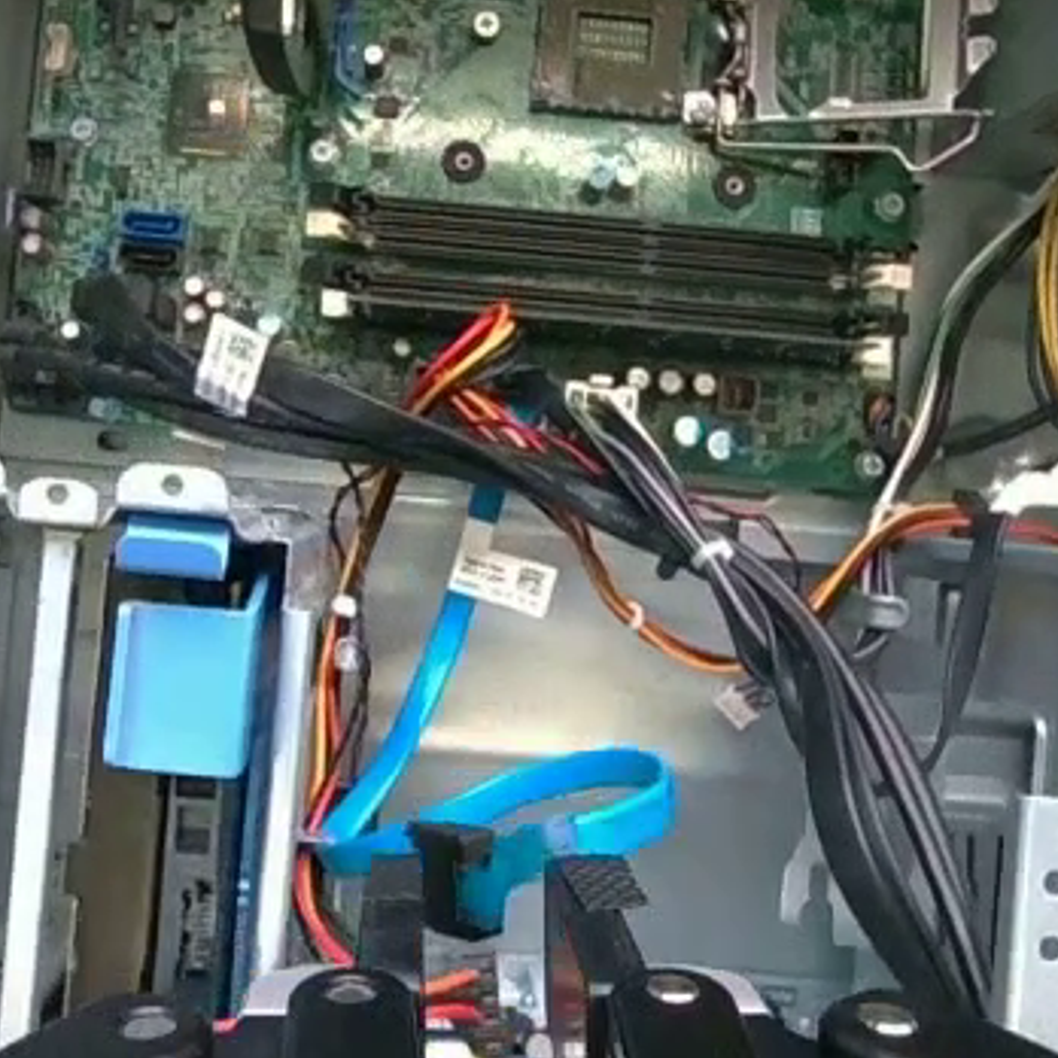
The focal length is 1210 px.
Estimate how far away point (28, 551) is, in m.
0.344
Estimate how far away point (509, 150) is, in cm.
33.5
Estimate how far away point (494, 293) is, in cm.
32.3
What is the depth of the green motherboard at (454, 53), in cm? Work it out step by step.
Real span: about 24.4 cm
Opposite edges: (45, 7), (948, 109)
Span in pixels = sqrt((948 - 45)^2 + (109 - 7)^2) = 909 px
Distance from the camera = focal length * real span / span in pixels = 1210 * 24.4 / 909 = 32.5 cm
